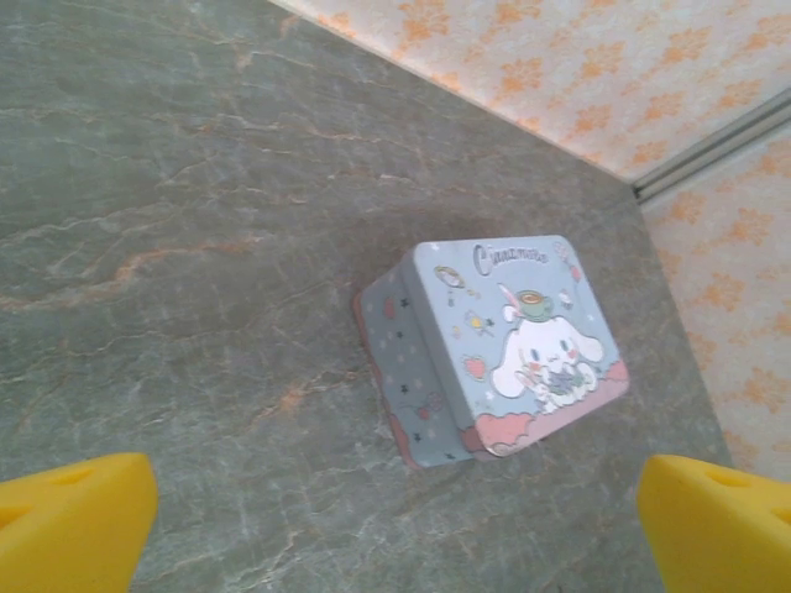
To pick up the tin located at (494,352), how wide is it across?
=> 5.0 in.
